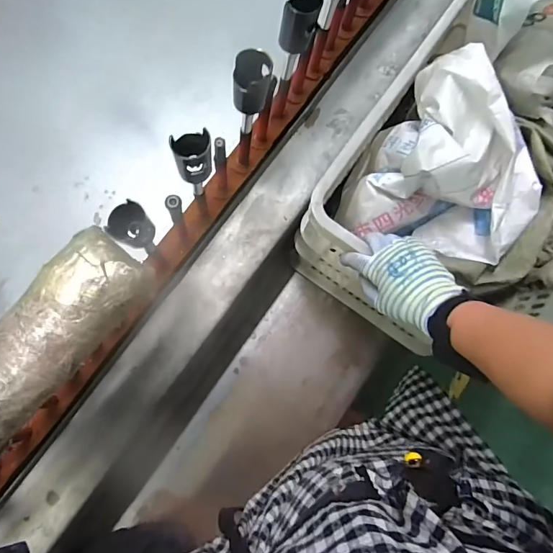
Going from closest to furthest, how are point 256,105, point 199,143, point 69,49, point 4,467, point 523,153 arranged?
point 199,143 < point 256,105 < point 4,467 < point 523,153 < point 69,49

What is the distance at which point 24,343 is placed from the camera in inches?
11.89

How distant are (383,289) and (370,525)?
309 mm

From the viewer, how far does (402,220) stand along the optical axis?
0.683 m

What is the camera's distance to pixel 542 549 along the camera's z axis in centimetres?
36.8

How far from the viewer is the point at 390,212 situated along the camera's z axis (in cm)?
67.2

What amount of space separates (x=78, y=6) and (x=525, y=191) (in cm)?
84.1

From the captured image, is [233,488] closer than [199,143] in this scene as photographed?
No

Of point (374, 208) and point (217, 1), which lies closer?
point (374, 208)

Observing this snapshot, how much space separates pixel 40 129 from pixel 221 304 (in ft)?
1.480

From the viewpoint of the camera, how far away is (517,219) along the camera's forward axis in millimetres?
616

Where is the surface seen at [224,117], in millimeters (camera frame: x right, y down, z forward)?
(-95, -280, 704)

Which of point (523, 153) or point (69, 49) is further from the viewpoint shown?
point (69, 49)

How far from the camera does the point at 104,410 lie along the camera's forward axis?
23.06 inches

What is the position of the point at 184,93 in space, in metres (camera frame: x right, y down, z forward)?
(-0.171, -0.337, 0.723)

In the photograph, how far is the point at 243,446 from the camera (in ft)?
2.633

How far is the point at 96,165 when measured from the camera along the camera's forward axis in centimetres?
67.8

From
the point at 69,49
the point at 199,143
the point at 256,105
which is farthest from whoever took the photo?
the point at 69,49

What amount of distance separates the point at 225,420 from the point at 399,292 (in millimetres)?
457

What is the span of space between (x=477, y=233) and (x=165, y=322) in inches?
19.42

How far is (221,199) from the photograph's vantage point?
0.652 meters

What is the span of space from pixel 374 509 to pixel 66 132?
72.1 cm

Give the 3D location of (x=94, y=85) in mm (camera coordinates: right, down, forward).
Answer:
(-338, -355, 713)
